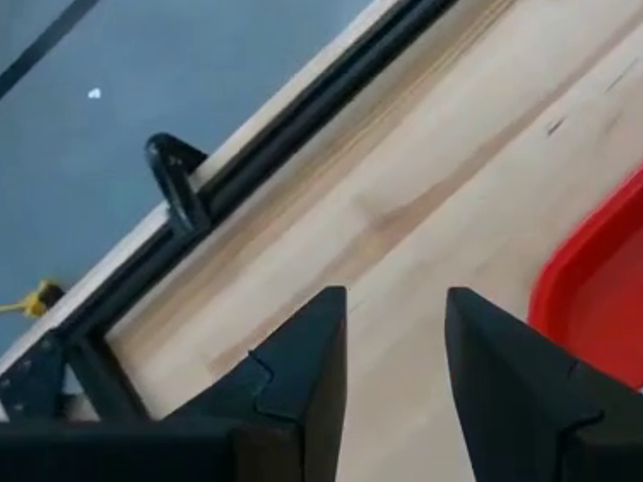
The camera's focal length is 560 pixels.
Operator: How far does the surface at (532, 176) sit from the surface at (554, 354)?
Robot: 269 mm
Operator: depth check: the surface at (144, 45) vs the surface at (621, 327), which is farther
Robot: the surface at (144, 45)
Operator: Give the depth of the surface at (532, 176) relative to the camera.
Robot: 321 mm
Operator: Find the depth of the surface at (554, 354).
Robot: 75 mm
